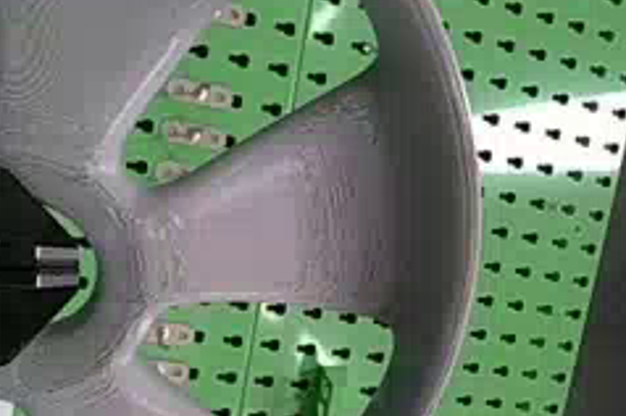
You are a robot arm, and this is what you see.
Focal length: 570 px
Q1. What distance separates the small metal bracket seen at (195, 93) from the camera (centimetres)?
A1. 68.5

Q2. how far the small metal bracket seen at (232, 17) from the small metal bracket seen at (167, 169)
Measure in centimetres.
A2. 20.0

